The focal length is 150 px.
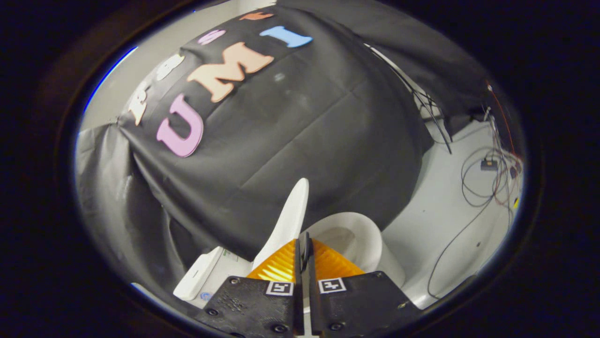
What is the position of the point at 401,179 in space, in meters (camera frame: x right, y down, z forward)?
(0.394, 0.031, 0.520)

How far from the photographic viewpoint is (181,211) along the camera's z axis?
528mm

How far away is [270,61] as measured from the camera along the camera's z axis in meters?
0.451

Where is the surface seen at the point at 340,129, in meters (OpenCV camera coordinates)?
(0.124, -0.168, 0.494)

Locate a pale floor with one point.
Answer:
(450, 206)

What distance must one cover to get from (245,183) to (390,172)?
1.834 ft

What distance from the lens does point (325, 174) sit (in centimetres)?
52.6

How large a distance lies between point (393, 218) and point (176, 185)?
1.027 m

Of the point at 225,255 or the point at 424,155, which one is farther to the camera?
the point at 424,155

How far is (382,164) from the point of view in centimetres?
51.4

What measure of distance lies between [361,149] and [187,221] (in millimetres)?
850

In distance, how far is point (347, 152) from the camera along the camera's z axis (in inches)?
19.98

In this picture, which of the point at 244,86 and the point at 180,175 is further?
the point at 180,175

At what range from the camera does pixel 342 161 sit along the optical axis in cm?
51.4

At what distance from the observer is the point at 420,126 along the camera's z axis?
527 millimetres

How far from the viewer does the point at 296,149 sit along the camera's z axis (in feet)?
1.687

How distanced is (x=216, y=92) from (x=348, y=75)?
55.6cm

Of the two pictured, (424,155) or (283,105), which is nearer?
(283,105)
